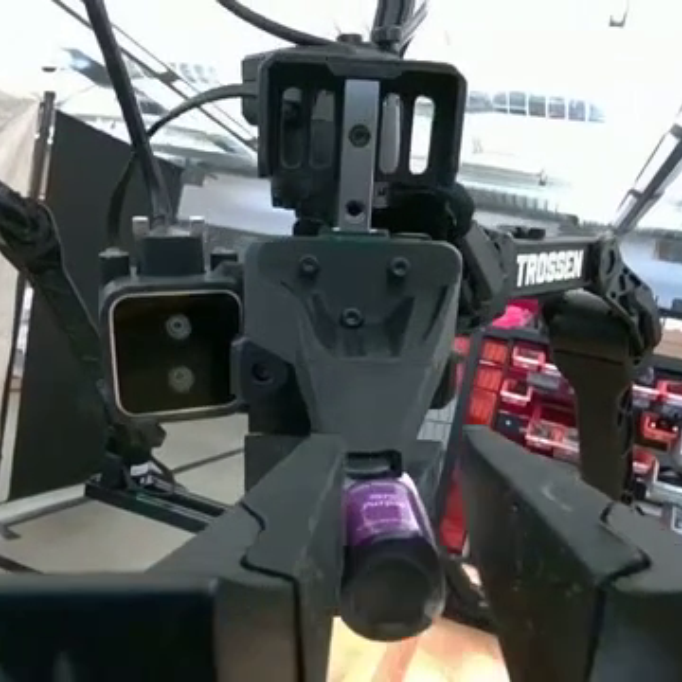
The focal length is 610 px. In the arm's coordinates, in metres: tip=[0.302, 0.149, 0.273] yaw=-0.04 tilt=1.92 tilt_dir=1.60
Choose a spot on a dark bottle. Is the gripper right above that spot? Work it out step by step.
Dark bottle: at (393, 580)
Where the gripper would land: (392, 504)
Gap right in the picture ≈ 0.001 m
Gap up in the picture ≈ -0.008 m
Picture right, in the arm's axes = (cos(yaw), sin(yaw)) = (cos(-0.04), sin(-0.04)) = (0.999, -0.040)
Picture up, in the arm's axes = (-sin(yaw), cos(yaw)) = (0.040, 0.999)
Move = gap right × picture right + gap up × picture up = 0.001 × (0.999, -0.040) + (-0.008) × (0.040, 0.999) = (0.001, -0.008) m
Goal = tip + move = (0.302, 0.149) + (0.001, -0.008) = (0.303, 0.141) m
Length of the move = √(0.001² + (-0.008)²) = 0.008 m
Lined up (within 0.02 m)? 0.008 < 0.02, so yes
